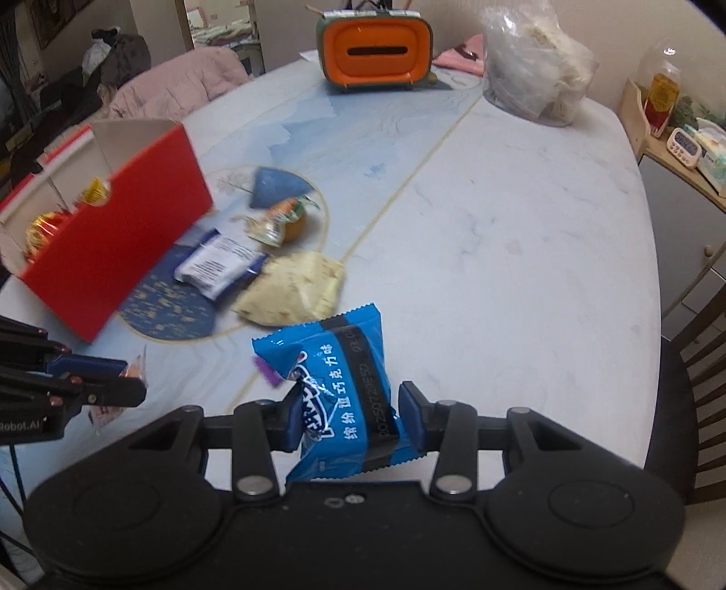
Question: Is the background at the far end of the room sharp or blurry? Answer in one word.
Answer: Blurry

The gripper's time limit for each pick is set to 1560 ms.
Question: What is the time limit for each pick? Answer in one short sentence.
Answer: The time limit for each pick is 1560 ms.

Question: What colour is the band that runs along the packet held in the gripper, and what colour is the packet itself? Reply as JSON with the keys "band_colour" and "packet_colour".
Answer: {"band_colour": "black", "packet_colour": "blue"}

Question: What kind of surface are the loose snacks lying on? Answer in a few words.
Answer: A pale, marble-look tabletop

Question: depth of the surface at column 509, row 297
In inches, please.
Answer: 10.2

